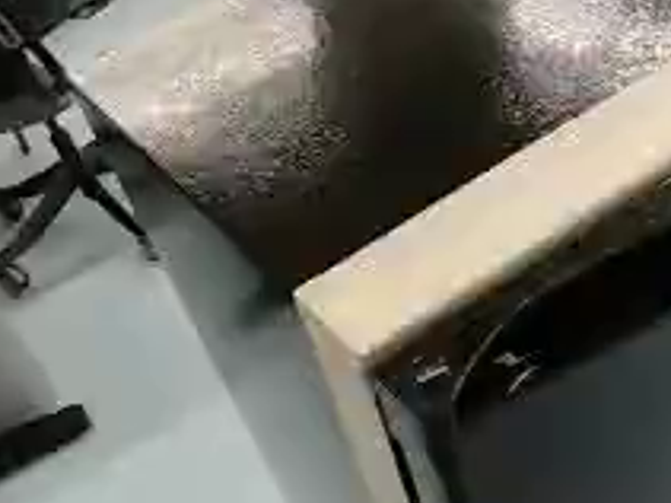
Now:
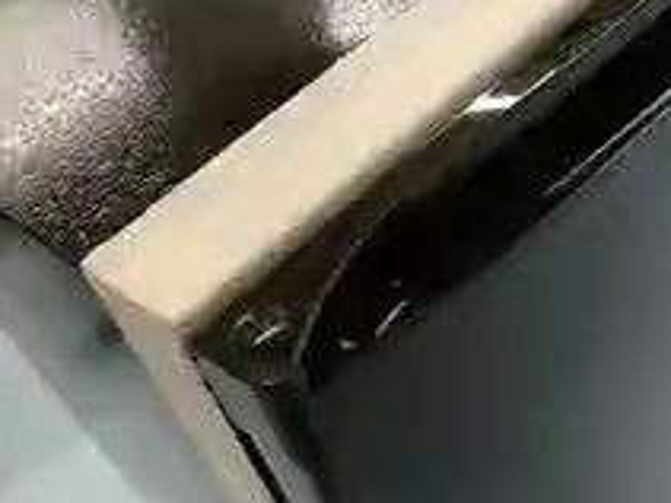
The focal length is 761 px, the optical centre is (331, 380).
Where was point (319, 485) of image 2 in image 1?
[448, 493]
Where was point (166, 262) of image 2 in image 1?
[363, 305]
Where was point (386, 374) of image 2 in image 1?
[518, 420]
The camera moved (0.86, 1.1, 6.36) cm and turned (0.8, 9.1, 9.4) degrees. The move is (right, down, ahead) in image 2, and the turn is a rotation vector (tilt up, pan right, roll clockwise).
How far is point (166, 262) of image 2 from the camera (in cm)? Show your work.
Match in image 1: (363, 305)
Lens distortion: small
Without the rotation = (363, 305) rotated by (-0.8, -9.1, -9.4) degrees = (230, 321)
Disparity in x = 230 − 166 = 64 px
Pixels from centre = 230 − 331 = -101 px
Depth = (focal length × move right − pixels from centre × move ahead) / disparity = (761 × 0.86 − (-101) × 6.36) / 64 = (654.46 − (-642.36)) / 64 = 1296.82 / 64 = 20.3 cm
